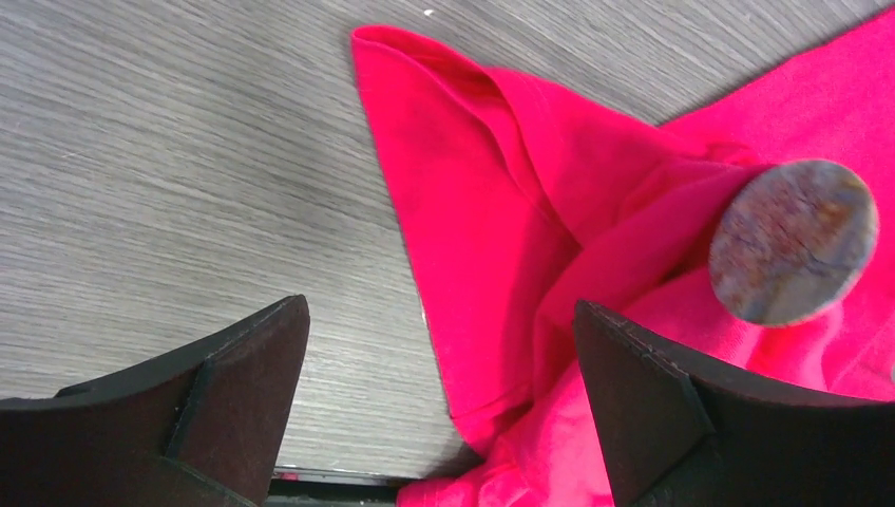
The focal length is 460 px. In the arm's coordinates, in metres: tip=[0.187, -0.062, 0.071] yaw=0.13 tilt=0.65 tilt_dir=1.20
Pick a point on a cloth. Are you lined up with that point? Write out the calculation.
Cloth: at (560, 200)
Going straight down, the gripper lands at: (391, 255)
Error right in the picture ≈ 0.080 m
Error up in the picture ≈ 0.022 m
Picture right, in the arm's axes = (cos(yaw), sin(yaw)) = (cos(0.13), sin(0.13)) = (0.992, 0.130)
Picture up, in the arm's axes = (-sin(yaw), cos(yaw)) = (-0.130, 0.992)
Move = error right × picture right + error up × picture up = 0.080 × (0.992, 0.130) + 0.022 × (-0.130, 0.992) = (0.076, 0.032) m
Goal = tip + move = (0.187, -0.062) + (0.076, 0.032) = (0.263, -0.030) m
Length of the move = √(0.076² + 0.032²) = 0.082 m
Lined up (within 0.02 m)? 0.082 ≥ 0.02, so no
